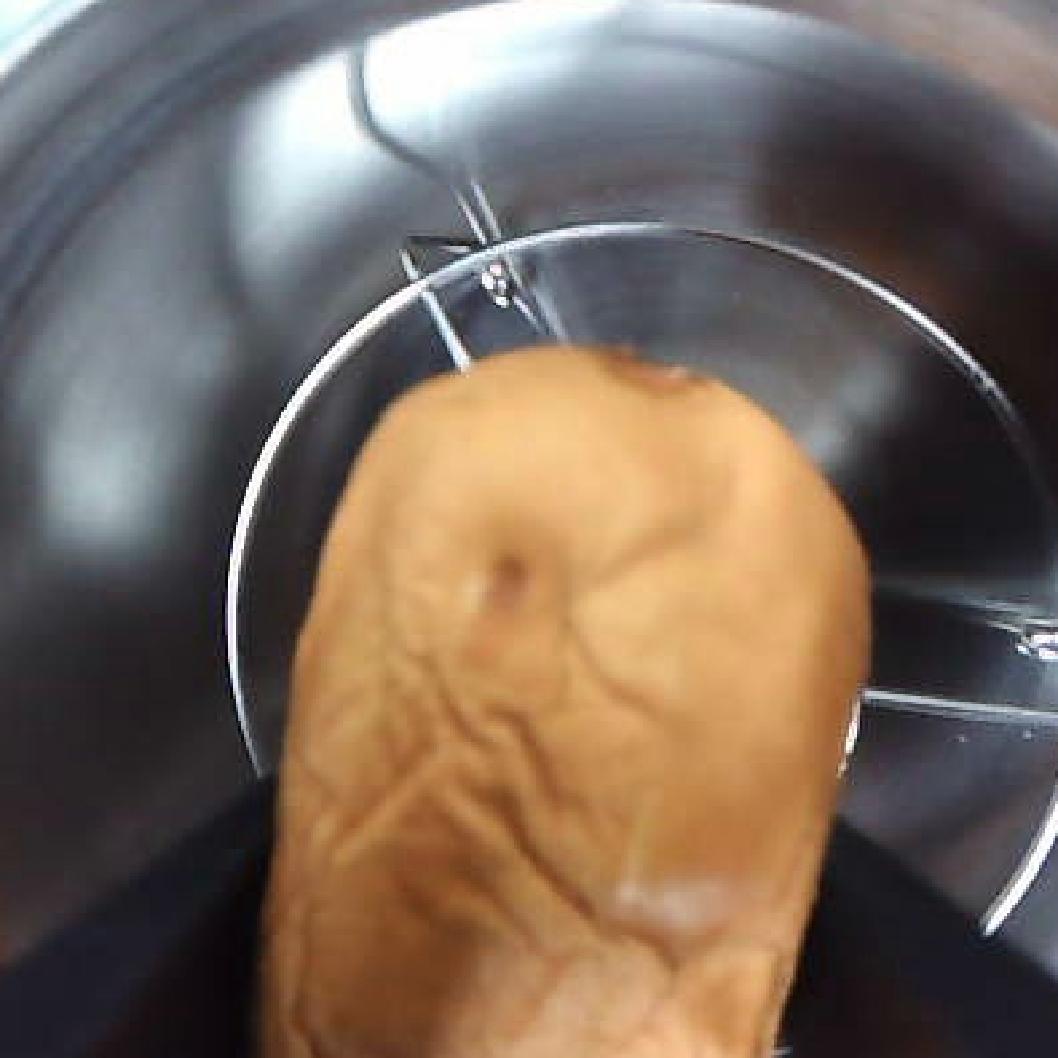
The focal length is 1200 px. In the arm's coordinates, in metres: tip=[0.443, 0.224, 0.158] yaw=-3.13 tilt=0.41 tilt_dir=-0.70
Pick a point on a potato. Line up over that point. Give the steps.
Potato: pixel (561, 767)
Where the gripper would land: (524, 813)
Offset right in the picture ≈ 0.014 m
Offset up in the picture ≈ 0.018 m
Picture right, in the arm's axes = (cos(yaw), sin(yaw)) = (cos(-3.13), sin(-3.13)) = (-1.000, -0.012)
Picture up, in the arm's axes = (-sin(yaw), cos(yaw)) = (0.012, -1.000)
Move = offset right × picture right + offset up × picture up = 0.014 × (-1.000, -0.012) + 0.018 × (0.012, -1.000) = (-0.014, -0.018) m
New position = tip + move = (0.443, 0.224) + (-0.014, -0.018) = (0.429, 0.206) m
Length of the move = √((-0.014)² + (-0.018)²) = 0.023 m
Already lined up (within 0.02 m)? 0.023 ≥ 0.02, so no
